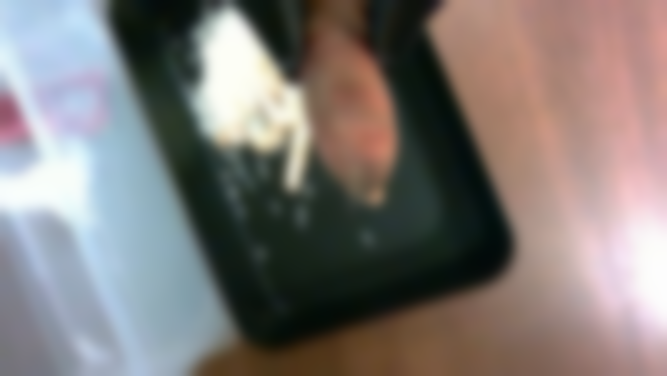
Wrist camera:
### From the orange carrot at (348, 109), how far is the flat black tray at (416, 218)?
Straight-line distance, the orange carrot at (348, 109) to the flat black tray at (416, 218): 18.3 centimeters.

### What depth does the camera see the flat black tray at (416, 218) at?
Relative to the camera, the flat black tray at (416, 218) sits at a depth of 24.1 centimeters.

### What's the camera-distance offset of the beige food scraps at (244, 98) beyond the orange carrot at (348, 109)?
From the camera, the beige food scraps at (244, 98) is more distant than the orange carrot at (348, 109) by 17.8 centimeters.

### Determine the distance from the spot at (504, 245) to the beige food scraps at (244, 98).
The Euclidean distance from the spot at (504, 245) to the beige food scraps at (244, 98) measures 21.0 centimeters.

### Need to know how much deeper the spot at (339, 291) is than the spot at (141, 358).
Relative to the spot at (141, 358), the spot at (339, 291) is further back by 5.7 centimeters.

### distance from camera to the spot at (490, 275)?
The z-distance from the camera to the spot at (490, 275) is 21.8 centimeters.

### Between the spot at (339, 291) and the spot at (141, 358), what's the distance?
The vector from the spot at (339, 291) to the spot at (141, 358) has a length of 13.6 centimeters.

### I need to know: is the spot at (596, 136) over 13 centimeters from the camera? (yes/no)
yes

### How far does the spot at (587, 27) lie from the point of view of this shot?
In this image, the depth of the spot at (587, 27) is roughly 21.0 centimeters.

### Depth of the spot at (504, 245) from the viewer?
The distance between the lens and the spot at (504, 245) is 22.8 centimeters.

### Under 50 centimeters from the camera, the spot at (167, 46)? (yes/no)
yes

